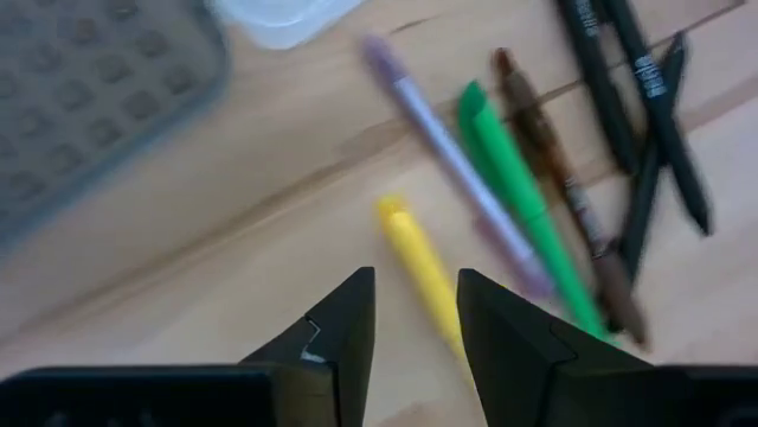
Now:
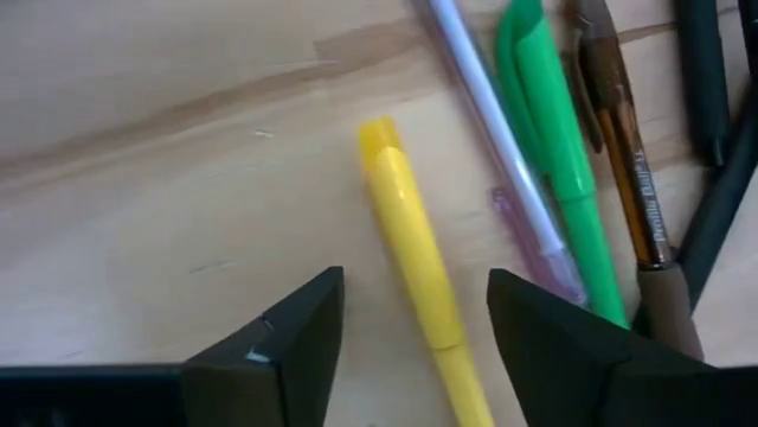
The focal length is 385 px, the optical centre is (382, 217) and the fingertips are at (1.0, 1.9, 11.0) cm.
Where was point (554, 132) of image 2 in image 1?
[509, 174]
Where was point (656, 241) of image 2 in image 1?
[592, 239]
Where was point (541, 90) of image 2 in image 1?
[494, 148]
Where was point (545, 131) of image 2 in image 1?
[502, 175]
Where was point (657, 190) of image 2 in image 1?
[593, 201]
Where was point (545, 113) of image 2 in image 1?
[499, 163]
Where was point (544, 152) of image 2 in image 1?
[504, 189]
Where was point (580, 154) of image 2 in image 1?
[530, 186]
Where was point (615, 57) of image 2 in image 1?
[538, 117]
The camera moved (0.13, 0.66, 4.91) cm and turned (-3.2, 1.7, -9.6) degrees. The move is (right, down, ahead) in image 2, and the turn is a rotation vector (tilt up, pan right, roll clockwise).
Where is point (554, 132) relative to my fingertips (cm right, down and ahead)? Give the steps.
In image 1: (509, 174)
Lens distortion: small
Without the rotation = (509, 174) rotated by (3.2, -1.7, 9.6) degrees = (504, 174)
Disparity in x = 504 − 554 = -50 px
Pixels from centre = 504 − 382 = 122 px
Depth = (focal length × move right − pixels from centre × move ahead) ÷ disparity = (385 × 0.13 − 122 × 4.91) ÷ (-50) = (50.05 − 599.02) ÷ (-50) = -548.97 ÷ (-50) = 11.0 cm
Right of the camera = (x − centre x) × depth ÷ focal length = (554 − 382) × 11.0 ÷ 385 = 4.9 cm
Down from the camera = (y − centre y) × depth ÷ focal length = (132 − 217) × 11.0 ÷ 385 = -2.4 cm
Offset = (right, down, depth) − fingertips = (4.9, -2.4, 11.0) − (1.0, 1.9, 11.0) = (3.9, -4.3, 0.0) cm
Between the fingers? no
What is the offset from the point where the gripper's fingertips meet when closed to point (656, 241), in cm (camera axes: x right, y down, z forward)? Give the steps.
In image 1: (592, 239)
Lens distortion: small
Without the rotation = (592, 239) rotated by (3.2, -1.7, 9.6) degrees = (572, 250)
Disparity in x = 572 − 656 = -84 px
Pixels from centre = 572 − 382 = 190 px
Depth = (focal length × move right − pixels from centre × move ahead) ÷ disparity = (385 × 0.13 − 190 × 4.91) ÷ (-84) = (50.05 − 932.9) ÷ (-84) = -882.85 ÷ (-84) = 10.5 cm
Right of the camera = (x − centre x) × depth ÷ focal length = (656 − 382) × 10.5 ÷ 385 = 7.5 cm
Down from the camera = (y − centre y) × depth ÷ focal length = (241 − 217) × 10.5 ÷ 385 = 0.7 cm
Offset = (right, down, depth) − fingertips = (7.5, 0.7, 10.5) − (1.0, 1.9, 11.0) = (6.5, -1.2, -0.5) cm
Between the fingers? no
